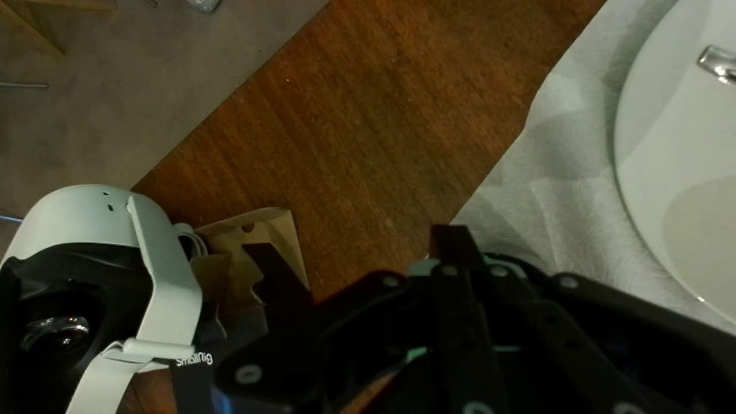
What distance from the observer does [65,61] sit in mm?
1553

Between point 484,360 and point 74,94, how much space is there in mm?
1875

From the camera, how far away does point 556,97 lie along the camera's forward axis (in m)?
0.270

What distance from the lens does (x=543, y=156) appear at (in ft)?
0.897

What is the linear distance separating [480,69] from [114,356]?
31.7 centimetres

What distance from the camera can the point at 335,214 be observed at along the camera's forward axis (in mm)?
323

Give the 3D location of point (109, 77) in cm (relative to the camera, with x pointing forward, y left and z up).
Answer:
(148.1, 91.8, 46.1)

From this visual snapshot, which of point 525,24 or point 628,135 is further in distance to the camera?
point 525,24

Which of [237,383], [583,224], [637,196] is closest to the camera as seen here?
[237,383]

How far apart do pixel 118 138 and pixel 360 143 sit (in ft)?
4.745

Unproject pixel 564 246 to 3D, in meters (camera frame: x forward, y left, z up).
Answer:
(0.267, -0.122, -0.024)

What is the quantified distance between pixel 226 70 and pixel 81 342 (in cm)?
114.1

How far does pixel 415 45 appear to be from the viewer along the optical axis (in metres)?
0.306

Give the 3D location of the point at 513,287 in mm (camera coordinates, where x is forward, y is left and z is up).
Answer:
(119, -40, -22)

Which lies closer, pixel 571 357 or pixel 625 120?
pixel 571 357

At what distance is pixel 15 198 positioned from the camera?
1.628 metres

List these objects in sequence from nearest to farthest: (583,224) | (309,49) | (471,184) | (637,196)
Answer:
(637,196) < (583,224) < (471,184) < (309,49)

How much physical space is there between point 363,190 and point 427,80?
0.092 m

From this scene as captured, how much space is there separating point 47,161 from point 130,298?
1.620 meters

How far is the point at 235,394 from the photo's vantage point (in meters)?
0.080

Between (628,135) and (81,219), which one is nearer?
(628,135)

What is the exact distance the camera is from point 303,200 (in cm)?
33.3

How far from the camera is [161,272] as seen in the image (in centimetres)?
25.6
